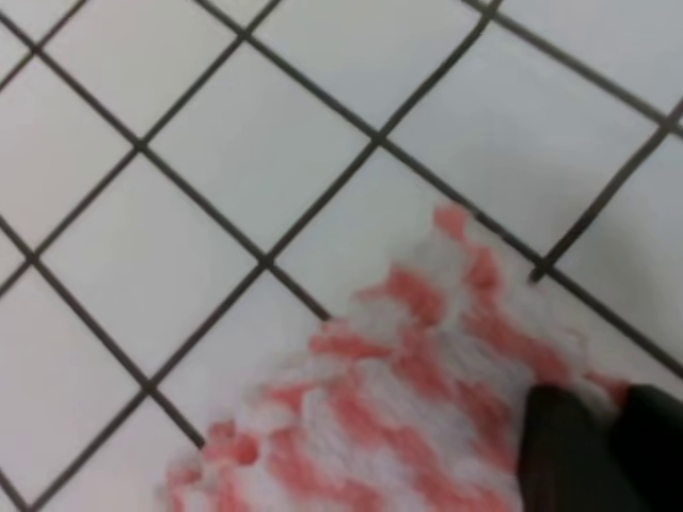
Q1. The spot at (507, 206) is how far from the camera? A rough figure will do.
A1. 14 cm

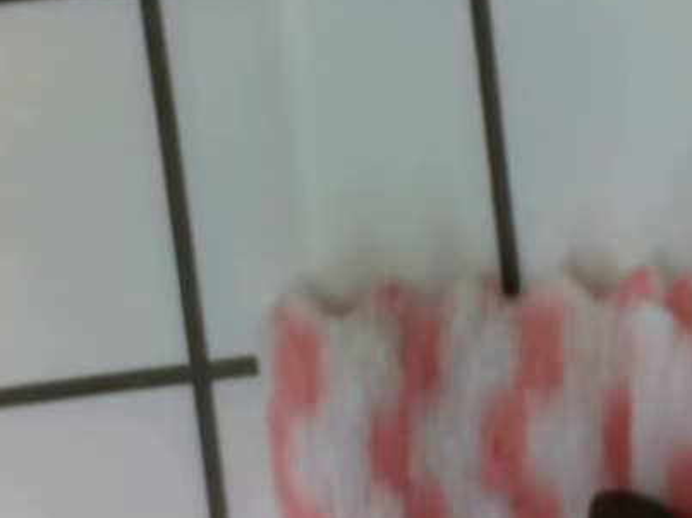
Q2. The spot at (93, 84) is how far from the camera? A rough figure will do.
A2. 15 cm

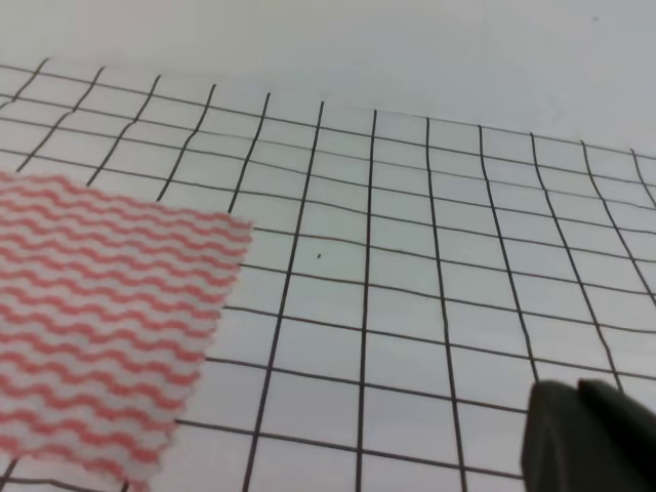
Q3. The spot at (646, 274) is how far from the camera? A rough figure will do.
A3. 44 cm

